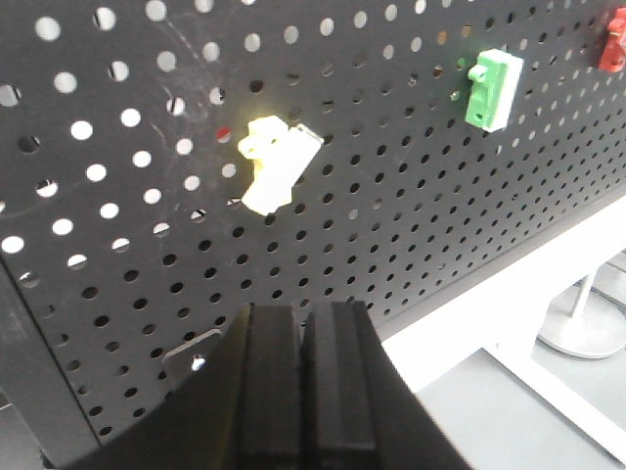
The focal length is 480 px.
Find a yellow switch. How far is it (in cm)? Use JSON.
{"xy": [281, 151], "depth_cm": 19.1}
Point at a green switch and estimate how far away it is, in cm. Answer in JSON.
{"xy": [494, 75], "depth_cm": 23.6}
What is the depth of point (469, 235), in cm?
32.5
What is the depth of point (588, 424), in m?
1.225
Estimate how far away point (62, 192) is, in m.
0.163
